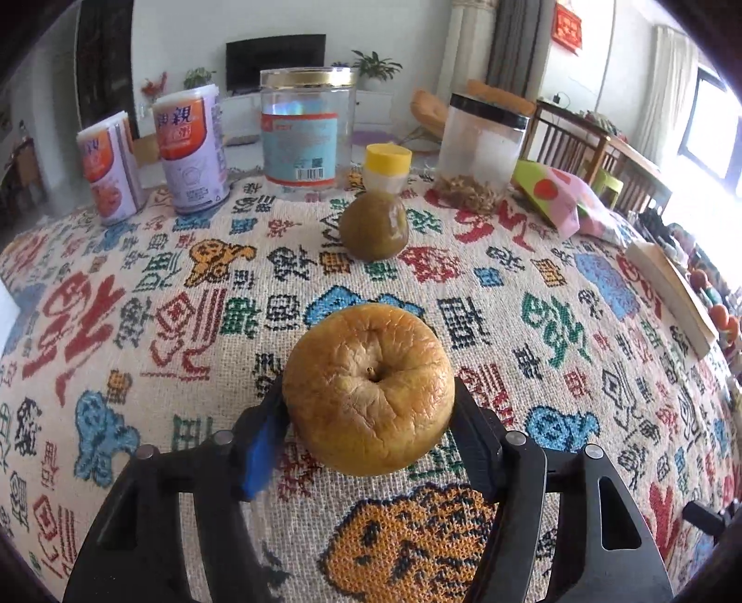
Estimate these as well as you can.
The true width of the smaller brownish-green fruit at pixel column 374, row 231 is 0.046 m.
From the camera's viewpoint, the farther of the large yellow fruit at pixel column 369, row 377 and the smaller brownish-green fruit at pixel column 374, row 231 is the smaller brownish-green fruit.
